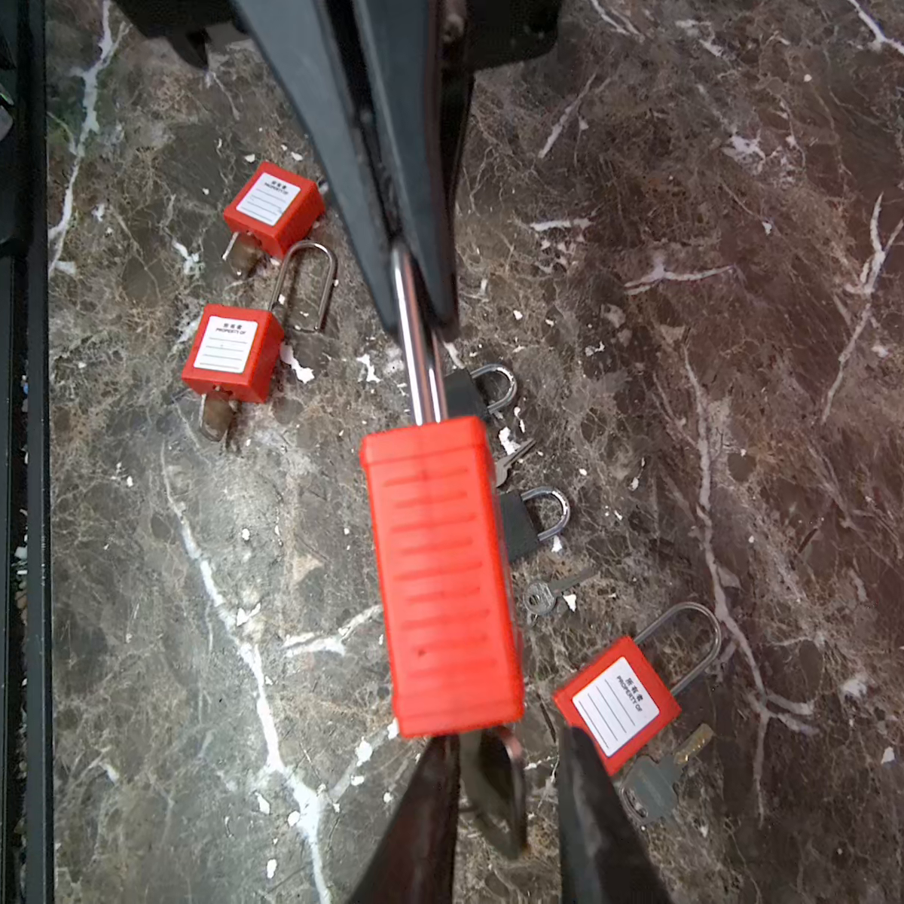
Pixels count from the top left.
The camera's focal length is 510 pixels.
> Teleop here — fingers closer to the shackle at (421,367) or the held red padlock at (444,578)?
the held red padlock
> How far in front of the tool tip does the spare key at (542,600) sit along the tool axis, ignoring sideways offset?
14.3 cm
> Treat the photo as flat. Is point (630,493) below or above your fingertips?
above
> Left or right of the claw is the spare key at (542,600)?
right
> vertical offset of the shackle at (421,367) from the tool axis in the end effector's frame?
up 6.1 cm
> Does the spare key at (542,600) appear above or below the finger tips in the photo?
above
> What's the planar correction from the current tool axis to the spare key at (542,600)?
right 2.2 cm; down 8.9 cm
